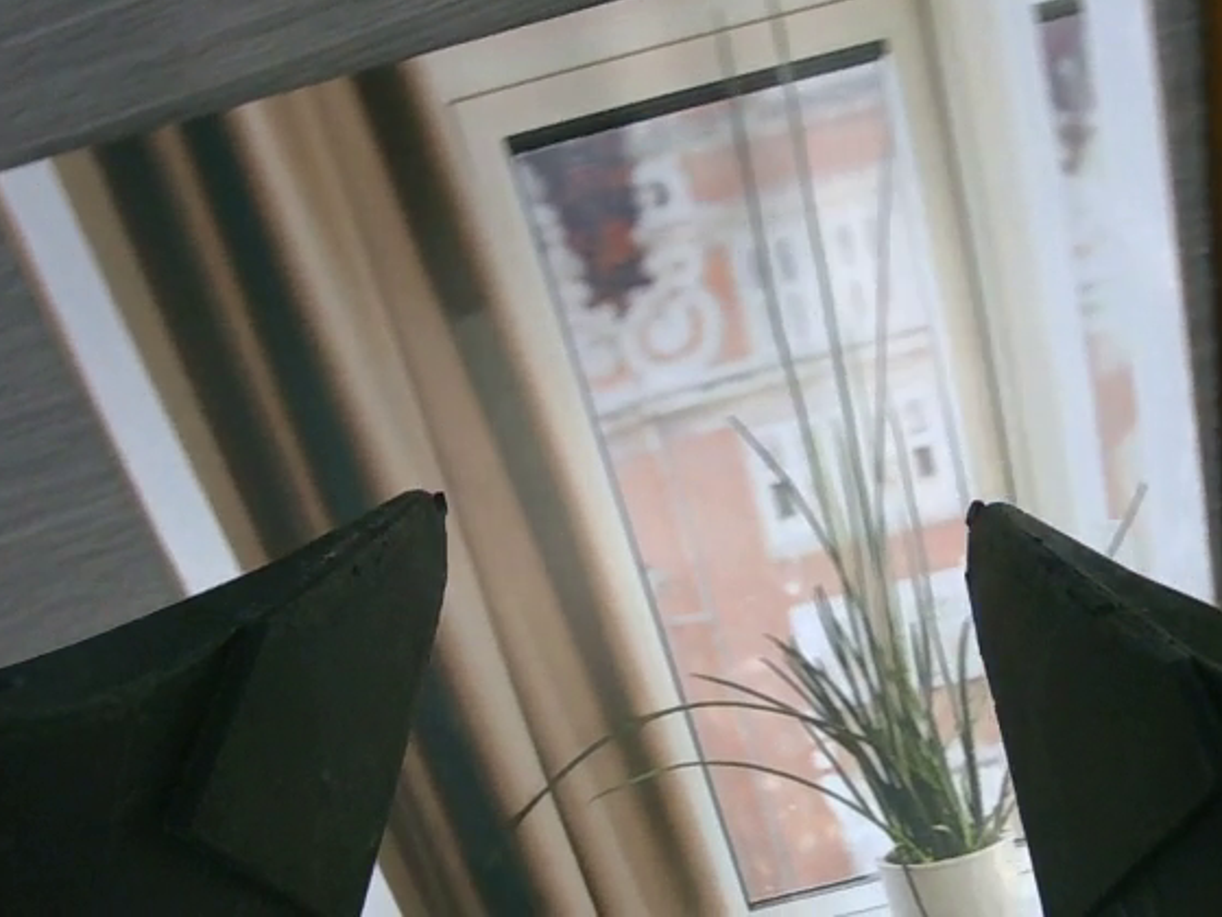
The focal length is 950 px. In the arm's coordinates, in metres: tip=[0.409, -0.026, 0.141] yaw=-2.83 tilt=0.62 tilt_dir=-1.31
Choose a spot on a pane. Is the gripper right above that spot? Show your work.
Pane: pixel (664, 304)
Where the gripper would land: (695, 359)
Error right in the image ≈ -0.009 m
Error up in the image ≈ 0.015 m
Image right, in the arm's axes = (cos(yaw), sin(yaw)) = (cos(-2.83), sin(-2.83)) = (-0.952, -0.307)
Image up, in the arm's axes = (-sin(yaw), cos(yaw)) = (0.307, -0.952)
Move = error right * image right + error up * image up = -0.009 * (-0.952, -0.307) + 0.015 * (0.307, -0.952) = (0.013, -0.012) m
New position = tip + move = (0.409, -0.026) + (0.013, -0.012) = (0.422, -0.038) m
Length of the move = sqrt(0.013^2 + (-0.012)^2) = 0.018 m
Lined up (within 0.02 m)? 0.018 < 0.02, so yes
